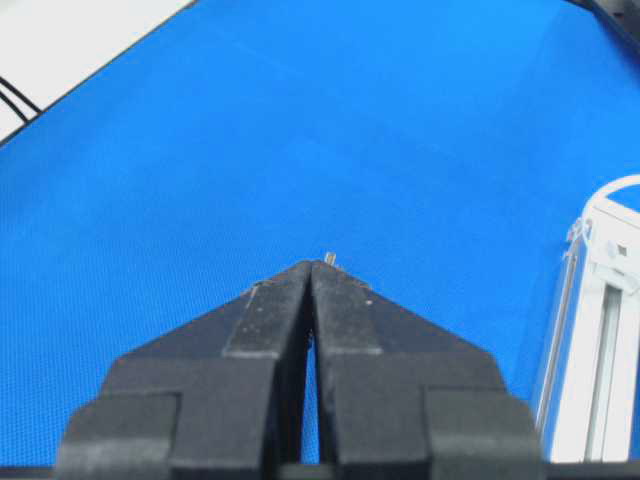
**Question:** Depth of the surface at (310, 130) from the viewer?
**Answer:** 34.6cm

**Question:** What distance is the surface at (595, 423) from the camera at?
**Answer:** 24.0cm

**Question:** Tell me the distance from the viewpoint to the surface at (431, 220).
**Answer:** 32.0cm

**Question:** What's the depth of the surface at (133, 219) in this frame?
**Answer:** 28.4cm

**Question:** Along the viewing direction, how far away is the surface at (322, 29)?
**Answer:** 41.2cm

